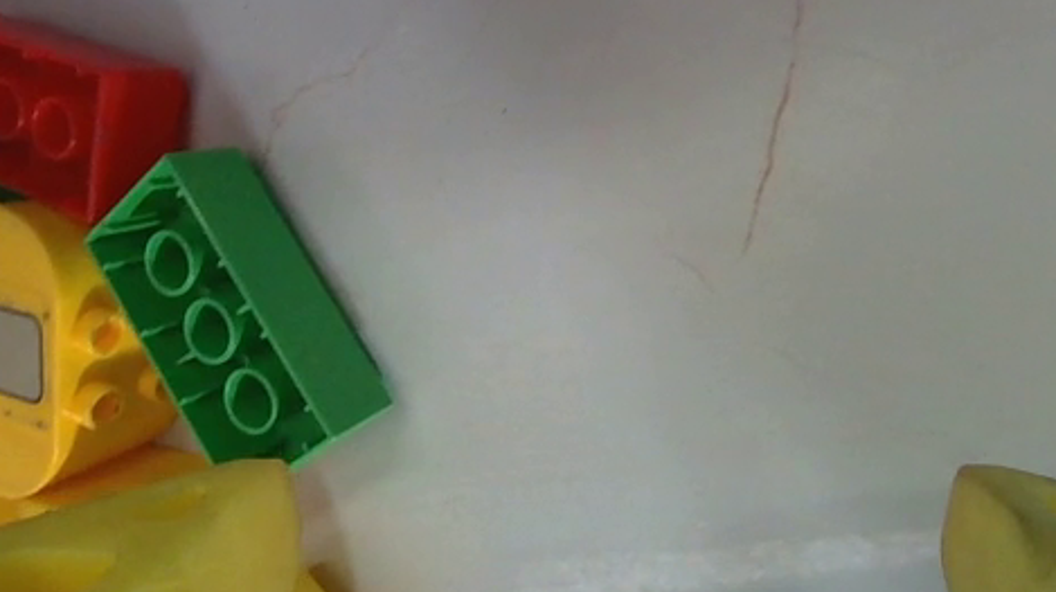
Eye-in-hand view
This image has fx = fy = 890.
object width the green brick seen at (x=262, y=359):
0.037 metres
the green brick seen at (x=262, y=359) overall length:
0.063 metres
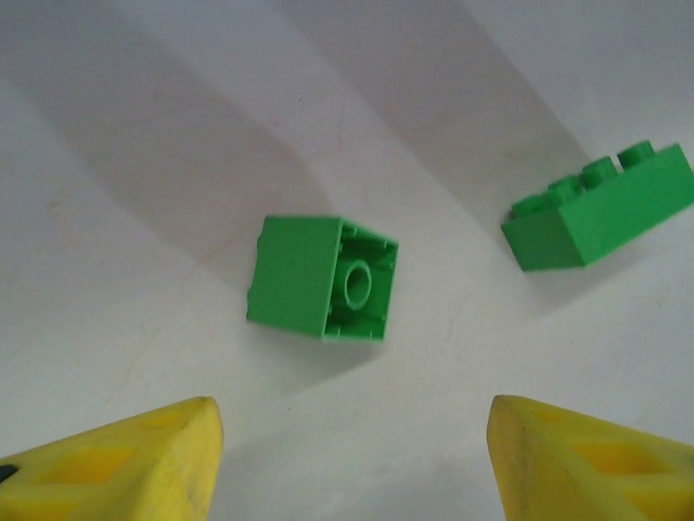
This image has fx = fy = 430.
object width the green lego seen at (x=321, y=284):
0.041 metres
